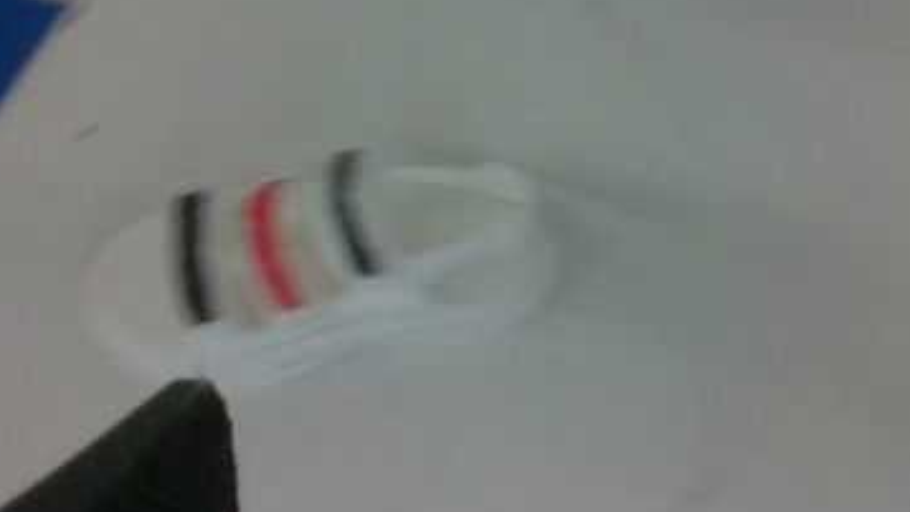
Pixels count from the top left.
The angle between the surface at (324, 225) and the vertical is 62°.
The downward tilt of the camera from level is 59°.
